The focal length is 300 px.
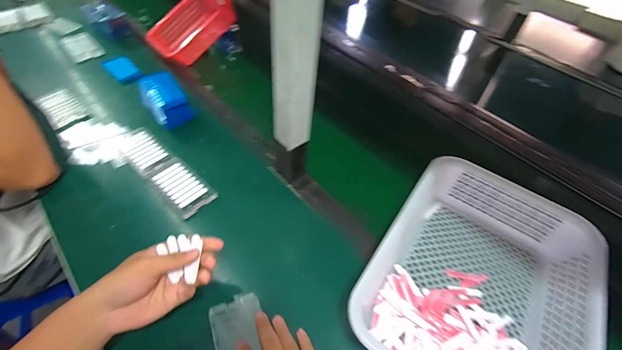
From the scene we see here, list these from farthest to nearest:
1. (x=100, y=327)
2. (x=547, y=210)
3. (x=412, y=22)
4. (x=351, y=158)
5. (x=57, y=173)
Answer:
(x=412, y=22) > (x=351, y=158) > (x=57, y=173) > (x=547, y=210) > (x=100, y=327)

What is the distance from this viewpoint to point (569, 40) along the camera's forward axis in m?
1.263

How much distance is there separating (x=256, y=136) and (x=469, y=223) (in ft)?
1.458

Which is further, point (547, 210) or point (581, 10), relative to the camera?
point (581, 10)

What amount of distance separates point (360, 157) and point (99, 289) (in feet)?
2.068

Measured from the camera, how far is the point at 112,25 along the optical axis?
83.3 cm

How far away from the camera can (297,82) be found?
403 millimetres

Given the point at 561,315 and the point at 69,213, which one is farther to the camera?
the point at 69,213

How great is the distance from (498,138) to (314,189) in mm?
485

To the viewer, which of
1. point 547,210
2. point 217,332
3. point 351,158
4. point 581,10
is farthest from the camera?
point 581,10

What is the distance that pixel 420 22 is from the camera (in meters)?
2.166

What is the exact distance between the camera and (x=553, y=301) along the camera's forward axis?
436mm

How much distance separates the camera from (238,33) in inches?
33.48

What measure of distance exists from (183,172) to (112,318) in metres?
0.284

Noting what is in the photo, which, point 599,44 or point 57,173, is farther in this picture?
point 599,44

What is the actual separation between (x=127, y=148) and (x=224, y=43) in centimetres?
42.4

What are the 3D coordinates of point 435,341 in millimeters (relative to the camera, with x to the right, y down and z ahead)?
(163, 219, 394)

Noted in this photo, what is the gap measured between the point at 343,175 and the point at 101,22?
0.767 m

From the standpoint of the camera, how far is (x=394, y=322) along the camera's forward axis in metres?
0.415

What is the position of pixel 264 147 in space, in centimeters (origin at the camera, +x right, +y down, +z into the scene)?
(-9.4, -5.6, 61.9)

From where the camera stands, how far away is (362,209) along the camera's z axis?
80.9 centimetres

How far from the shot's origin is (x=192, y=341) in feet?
1.405

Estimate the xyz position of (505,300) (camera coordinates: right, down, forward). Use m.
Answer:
(0.295, 0.190, 0.453)
